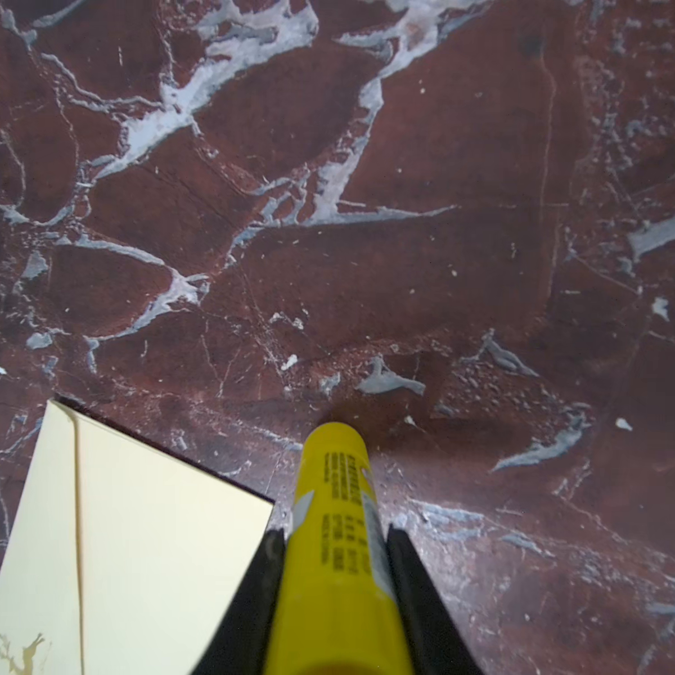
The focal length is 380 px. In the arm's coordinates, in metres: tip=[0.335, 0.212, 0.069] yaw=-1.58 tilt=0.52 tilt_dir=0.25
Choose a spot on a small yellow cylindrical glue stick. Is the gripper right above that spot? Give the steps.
Small yellow cylindrical glue stick: pixel (336, 631)
Going straight down, the gripper lands at: (334, 548)
Gap right in the picture ≈ 0.005 m
Gap up in the picture ≈ 0.006 m, after correcting for the viewing angle (in raw pixels, the point is below the landing spot)
Picture right, in the arm's axes = (cos(yaw), sin(yaw)) = (cos(-1.58), sin(-1.58)) = (-0.009, -1.000)
Picture up, in the arm's axes = (-sin(yaw), cos(yaw)) = (1.000, -0.009)
Move = gap right · picture right + gap up · picture up = 0.005 · (-0.009, -1.000) + 0.006 · (1.000, -0.009) = (0.006, -0.005) m
Goal = tip + move = (0.335, 0.212) + (0.006, -0.005) = (0.341, 0.207) m
Length of the move = √(0.006² + (-0.005)²) = 0.008 m
Lined up (within 0.02 m)? 0.008 < 0.02, so yes
